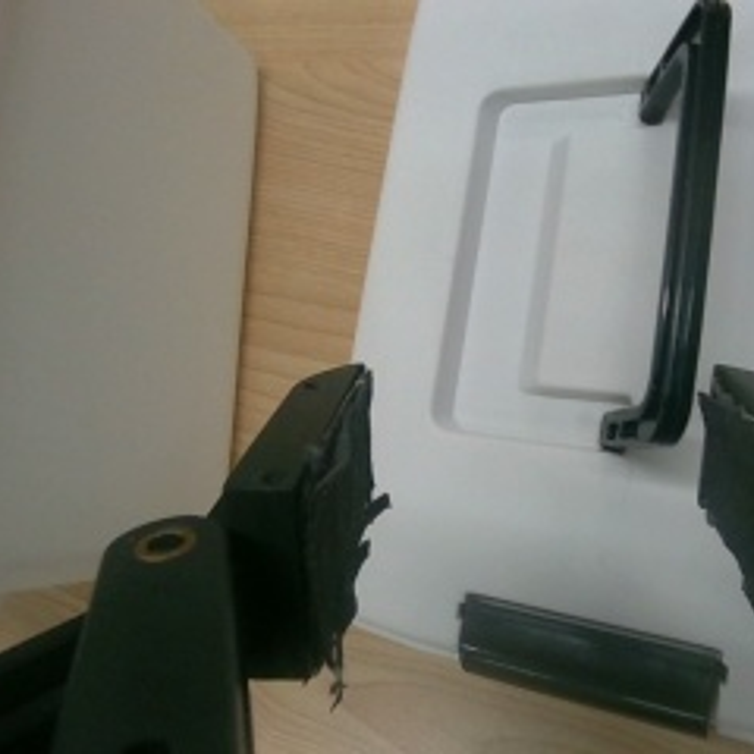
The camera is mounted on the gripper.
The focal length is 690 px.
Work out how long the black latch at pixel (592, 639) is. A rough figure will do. Approx. 0.07m
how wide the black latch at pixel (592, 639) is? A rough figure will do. Approx. 0.02m
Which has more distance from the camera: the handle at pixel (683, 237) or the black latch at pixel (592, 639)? The black latch
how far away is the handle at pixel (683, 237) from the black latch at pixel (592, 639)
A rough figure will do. Approx. 0.10m
